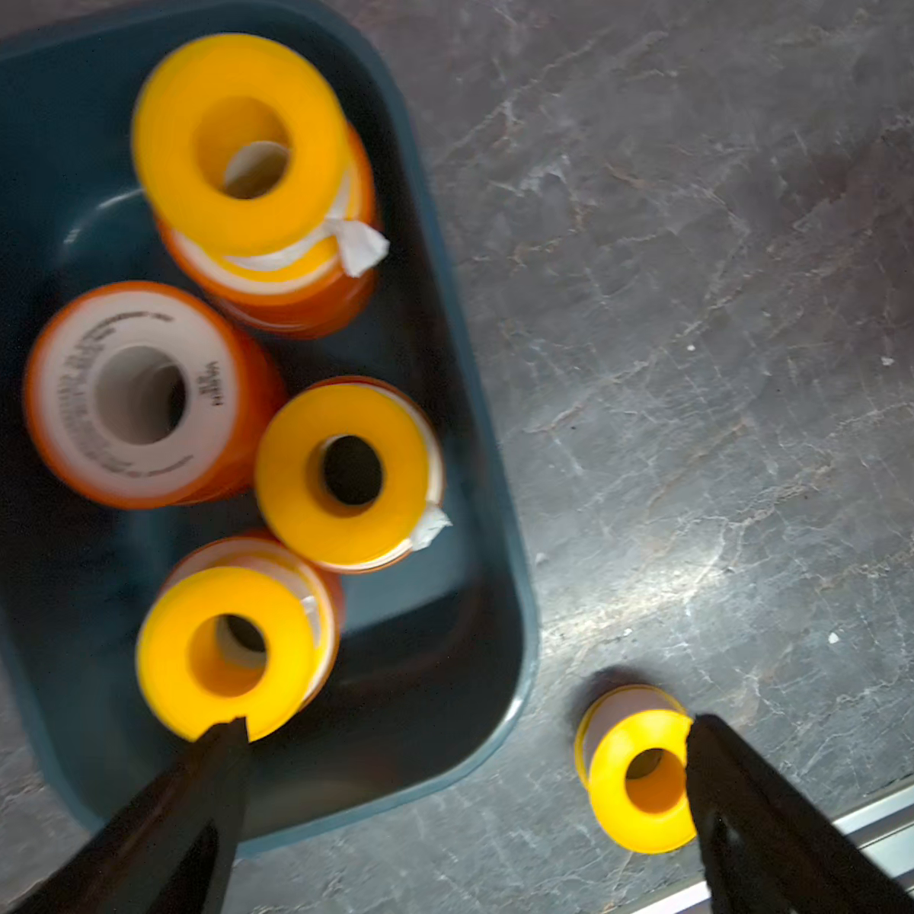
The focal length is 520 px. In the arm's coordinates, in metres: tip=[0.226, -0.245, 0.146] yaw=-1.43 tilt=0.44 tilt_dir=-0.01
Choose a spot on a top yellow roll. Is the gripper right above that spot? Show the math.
Top yellow roll: pixel (234, 93)
Spot straight below the gripper: (443, 564)
Error right in the picture ≈ -0.061 m
Error up in the picture ≈ 0.145 m
Picture right, in the arm's axes = (cos(yaw), sin(yaw)) = (cos(-1.43), sin(-1.43)) = (0.140, -0.990)
Picture up, in the arm's axes = (-sin(yaw), cos(yaw)) = (0.990, 0.140)
Move = error right × picture right + error up × picture up = -0.061 × (0.140, -0.990) + 0.145 × (0.990, 0.140) = (0.135, 0.081) m
Goal = tip + move = (0.226, -0.245) + (0.135, 0.081) = (0.361, -0.164) m
Length of the move = √(0.135² + 0.081²) = 0.157 m
Lined up (within 0.02 m)? 0.157 ≥ 0.02, so no
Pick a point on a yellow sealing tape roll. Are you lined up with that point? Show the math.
Yellow sealing tape roll: pixel (634, 725)
Spot straight below the gripper: (443, 564)
Error right in the picture ≈ 0.080 m
Error up in the picture ≈ -0.062 m
Picture right, in the arm's axes = (cos(yaw), sin(yaw)) = (cos(-1.43), sin(-1.43)) = (0.140, -0.990)
Picture up, in the arm's axes = (-sin(yaw), cos(yaw)) = (0.990, 0.140)
Move = error right × picture right + error up × picture up = 0.080 × (0.140, -0.990) + (-0.062) × (0.990, 0.140) = (-0.050, -0.088) m
Goal = tip + move = (0.226, -0.245) + (-0.050, -0.088) = (0.176, -0.333) m
Length of the move = √((-0.050)² + (-0.088)²) = 0.101 m
Lined up (within 0.02 m)? 0.101 ≥ 0.02, so no
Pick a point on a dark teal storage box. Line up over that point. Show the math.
Dark teal storage box: pixel (5, 204)
Spot straight below the gripper: (443, 564)
Error right in the picture ≈ -0.158 m
Error up in the picture ≈ 0.131 m
Picture right, in the arm's axes = (cos(yaw), sin(yaw)) = (cos(-1.43), sin(-1.43)) = (0.140, -0.990)
Picture up, in the arm's axes = (-sin(yaw), cos(yaw)) = (0.990, 0.140)
Move = error right × picture right + error up × picture up = -0.158 × (0.140, -0.990) + 0.131 × (0.990, 0.140) = (0.108, 0.175) m
Goal = tip + move = (0.226, -0.245) + (0.108, 0.175) = (0.334, -0.070) m
Length of the move = √(0.108² + 0.175²) = 0.206 m
Lined up before moving (within 0.02 m)? 0.206 ≥ 0.02, so no
